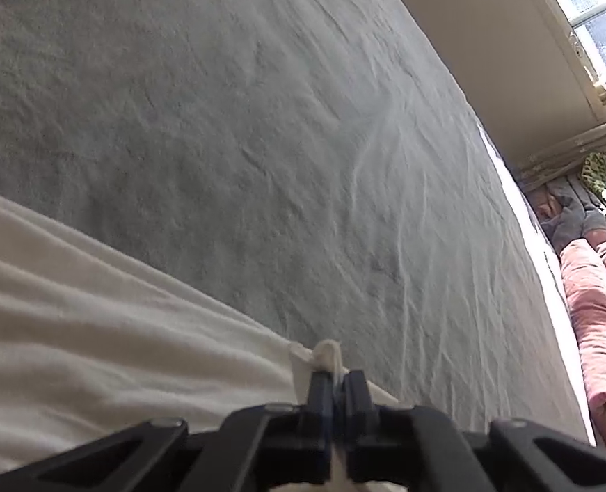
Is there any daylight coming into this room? Yes, through the window.
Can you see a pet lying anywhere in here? No, there is no pet in view.
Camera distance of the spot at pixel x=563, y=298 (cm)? roughly 124 centimeters
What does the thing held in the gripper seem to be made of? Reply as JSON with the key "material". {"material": "fabric"}
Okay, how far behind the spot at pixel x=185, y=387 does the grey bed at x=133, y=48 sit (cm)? roughly 8 centimeters
